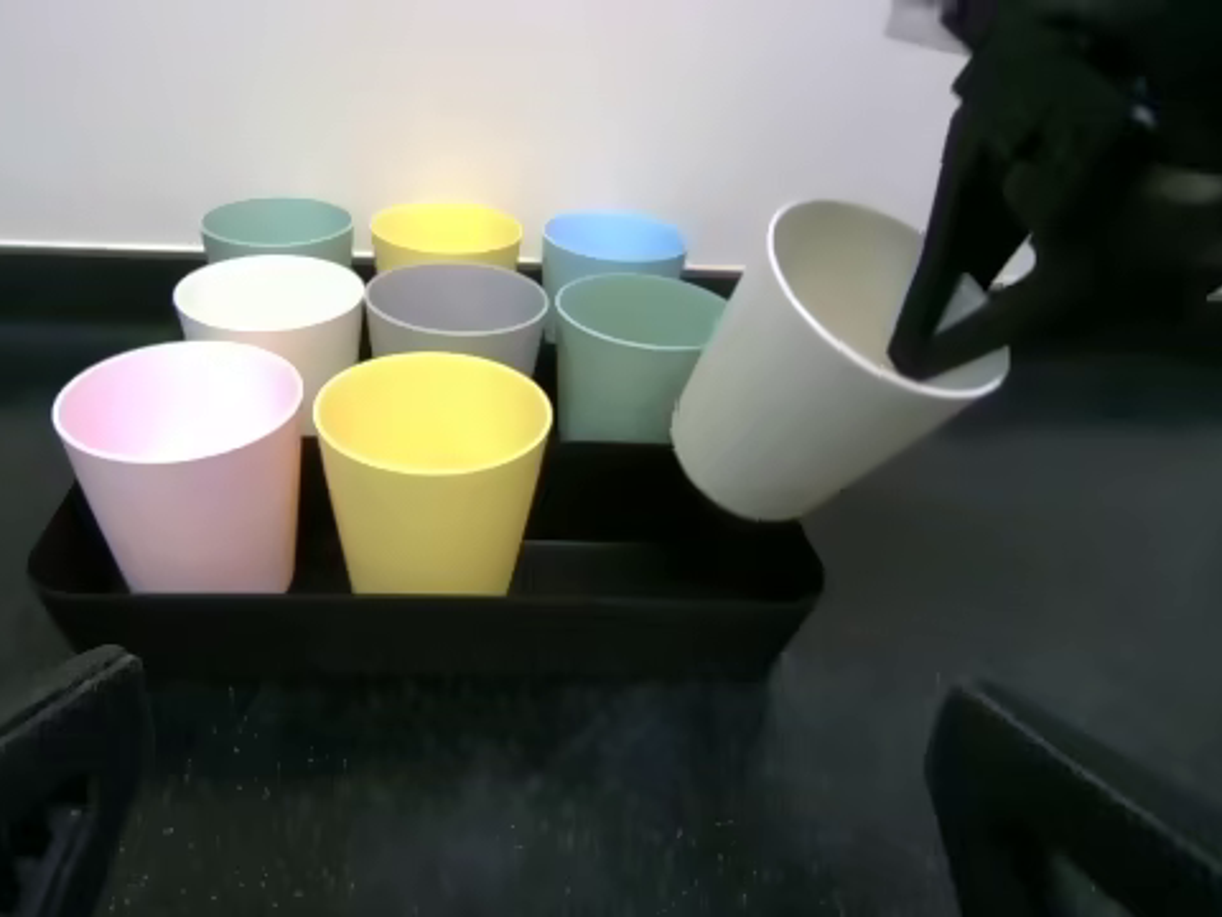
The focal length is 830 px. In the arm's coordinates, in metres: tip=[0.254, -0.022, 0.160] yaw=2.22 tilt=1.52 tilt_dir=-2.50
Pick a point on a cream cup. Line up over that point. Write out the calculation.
Cream cup: at (821, 357)
Where the gripper would land: below the image
Error right in the image ~ 0.074 m
Error up in the image ~ 0.136 m
Image right, in the arm's axes = (cos(yaw), sin(yaw)) = (cos(2.22), sin(2.22)) = (-0.605, 0.797)
Image up, in the arm's axes = (-sin(yaw), cos(yaw)) = (-0.797, -0.605)
Move = error right * image right + error up * image up = 0.074 * (-0.605, 0.797) + 0.136 * (-0.797, -0.605) = (-0.153, -0.023) m
Target = tip + move = (0.254, -0.022) + (-0.153, -0.023) = (0.101, -0.045) m
Distance to move = sqrt((-0.153)**2 + (-0.023)**2) = 0.155 m
Lined up before the move (within 0.02 m)? 0.155 >= 0.02, so no
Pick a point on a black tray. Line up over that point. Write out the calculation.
Black tray: at (426, 620)
Where the gripper would land: below the image
Error right in the image ~ -0.025 m
Error up in the image ~ 0.136 m
Image right, in the arm's axes = (cos(yaw), sin(yaw)) = (cos(2.22), sin(2.22)) = (-0.605, 0.797)
Image up, in the arm's axes = (-sin(yaw), cos(yaw)) = (-0.797, -0.605)
Move = error right * image right + error up * image up = -0.025 * (-0.605, 0.797) + 0.136 * (-0.797, -0.605) = (-0.093, -0.102) m
Target = tip + move = (0.254, -0.022) + (-0.093, -0.102) = (0.161, -0.124) m
Distance to move = sqrt((-0.093)**2 + (-0.102)**2) = 0.138 m
Lined up before the move (within 0.02 m)? 0.138 >= 0.02, so no
